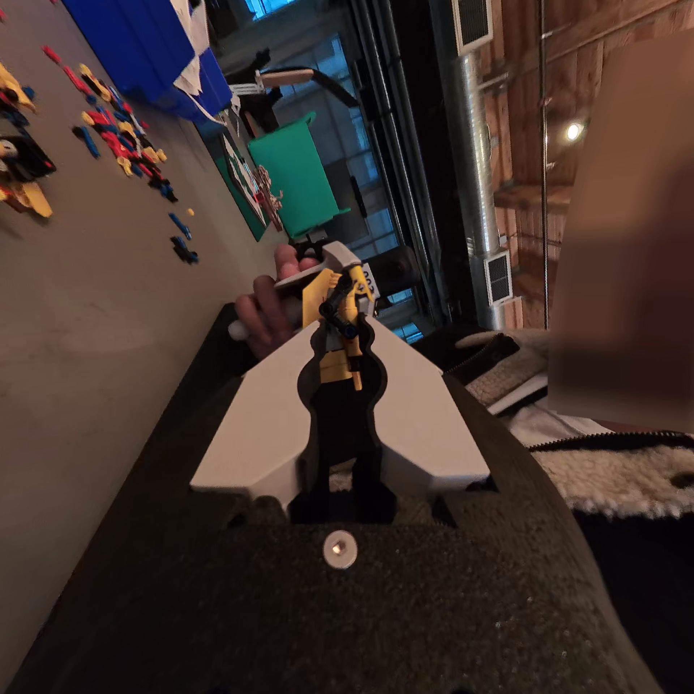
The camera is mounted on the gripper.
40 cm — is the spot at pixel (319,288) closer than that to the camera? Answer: Yes.
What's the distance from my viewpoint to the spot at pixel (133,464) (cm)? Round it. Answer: The camera is 18 cm from the spot at pixel (133,464).
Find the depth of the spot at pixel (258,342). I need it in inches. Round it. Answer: That's 11 in.
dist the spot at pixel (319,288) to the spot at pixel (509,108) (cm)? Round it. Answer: Approximately 473 cm.
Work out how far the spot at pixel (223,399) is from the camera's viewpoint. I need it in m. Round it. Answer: Estimated at 0.09 m.
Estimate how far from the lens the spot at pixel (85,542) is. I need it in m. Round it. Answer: The camera is 0.14 m from the spot at pixel (85,542).
